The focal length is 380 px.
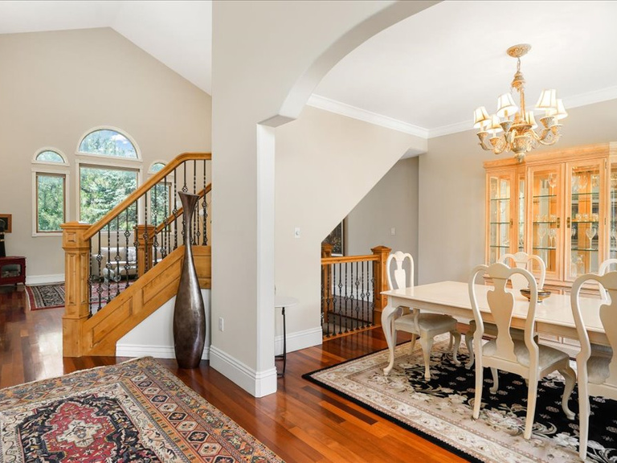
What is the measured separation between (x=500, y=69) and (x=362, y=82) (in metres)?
1.29

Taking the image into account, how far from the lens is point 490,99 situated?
14.3 feet

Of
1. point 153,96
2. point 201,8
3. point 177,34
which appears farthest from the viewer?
point 153,96

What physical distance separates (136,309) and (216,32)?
2667 millimetres

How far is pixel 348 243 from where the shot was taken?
731 centimetres

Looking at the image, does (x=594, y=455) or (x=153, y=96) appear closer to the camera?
(x=594, y=455)

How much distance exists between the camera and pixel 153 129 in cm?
893

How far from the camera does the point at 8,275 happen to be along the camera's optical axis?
7230 mm

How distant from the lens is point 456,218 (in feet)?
17.4

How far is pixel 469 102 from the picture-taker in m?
4.45

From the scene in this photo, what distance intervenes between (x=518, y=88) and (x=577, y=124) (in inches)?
58.1

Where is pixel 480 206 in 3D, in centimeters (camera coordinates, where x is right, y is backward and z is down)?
(231, -505, -33)

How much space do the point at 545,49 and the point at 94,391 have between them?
4.45m

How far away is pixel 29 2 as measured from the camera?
21.3 ft

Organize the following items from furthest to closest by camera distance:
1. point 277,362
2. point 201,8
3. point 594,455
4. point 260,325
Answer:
point 201,8 > point 277,362 > point 260,325 > point 594,455

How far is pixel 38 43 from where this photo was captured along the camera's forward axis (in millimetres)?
7709

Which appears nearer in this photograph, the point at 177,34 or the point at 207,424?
the point at 207,424

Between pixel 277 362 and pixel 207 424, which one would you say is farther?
pixel 277 362

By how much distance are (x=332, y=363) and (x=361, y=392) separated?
70cm

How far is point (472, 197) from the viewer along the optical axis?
5.13m

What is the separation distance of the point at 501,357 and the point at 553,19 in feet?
7.80

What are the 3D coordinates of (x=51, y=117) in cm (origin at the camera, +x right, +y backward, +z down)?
(-528, -791, -234)

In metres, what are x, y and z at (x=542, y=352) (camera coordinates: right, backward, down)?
(1.51, -2.42, 0.78)
